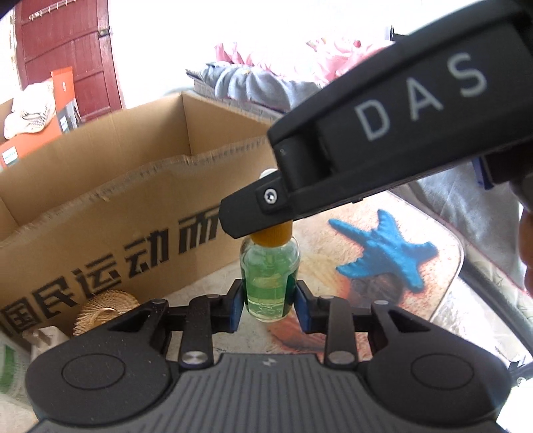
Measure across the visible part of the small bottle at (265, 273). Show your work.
Physical span ≈ 3.0 cm
Opposite edges: (241, 278), (298, 268)
Span in the image = √((298 − 241)² + (278 − 268)²) = 58 px
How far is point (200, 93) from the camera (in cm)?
114.7
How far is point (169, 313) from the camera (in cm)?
8.9
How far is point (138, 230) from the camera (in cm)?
14.0
